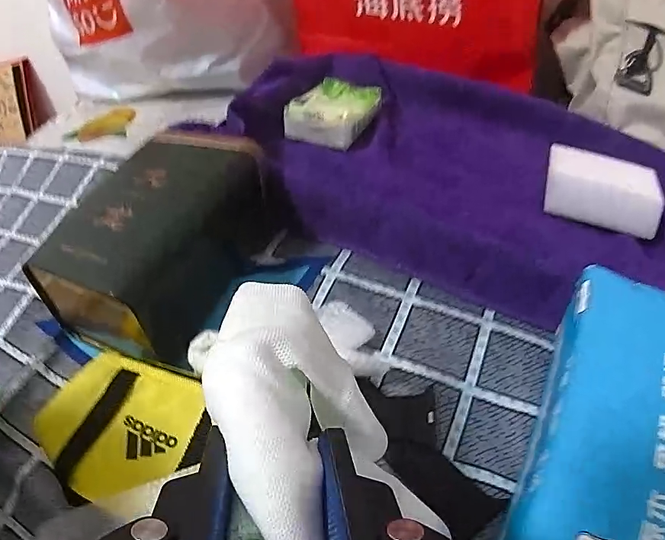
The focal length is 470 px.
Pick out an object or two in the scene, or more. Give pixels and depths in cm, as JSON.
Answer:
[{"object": "purple towel", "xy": [459, 185], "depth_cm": 31.0}, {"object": "blue tissue pack", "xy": [641, 467], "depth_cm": 11.7}, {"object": "white sponge", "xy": [602, 188], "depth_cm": 26.0}, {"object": "dark green tin", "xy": [154, 237], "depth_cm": 19.5}, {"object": "white cloth", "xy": [274, 413], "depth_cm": 10.6}, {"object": "small green pack", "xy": [331, 111], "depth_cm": 33.9}]

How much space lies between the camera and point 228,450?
10.1 cm

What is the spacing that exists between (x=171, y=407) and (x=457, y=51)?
362 mm

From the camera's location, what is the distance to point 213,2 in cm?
37.3

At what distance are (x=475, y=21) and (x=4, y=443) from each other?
1.460 ft

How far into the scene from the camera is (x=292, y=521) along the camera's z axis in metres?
0.088

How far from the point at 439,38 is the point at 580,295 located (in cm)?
28.5

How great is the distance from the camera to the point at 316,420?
0.122 metres

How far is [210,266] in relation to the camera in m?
0.226

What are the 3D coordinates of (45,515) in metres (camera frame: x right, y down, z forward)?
(-0.125, 0.107, 0.158)

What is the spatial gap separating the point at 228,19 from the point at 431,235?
0.307 meters

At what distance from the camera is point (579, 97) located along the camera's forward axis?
0.364 metres

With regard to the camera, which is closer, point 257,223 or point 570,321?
point 570,321

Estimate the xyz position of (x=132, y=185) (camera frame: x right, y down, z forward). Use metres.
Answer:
(-0.101, -0.046, 0.224)

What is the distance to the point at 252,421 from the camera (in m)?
0.104

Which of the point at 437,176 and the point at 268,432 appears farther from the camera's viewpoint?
the point at 437,176

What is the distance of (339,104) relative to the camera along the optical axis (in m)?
0.349

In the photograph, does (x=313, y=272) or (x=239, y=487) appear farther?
(x=313, y=272)
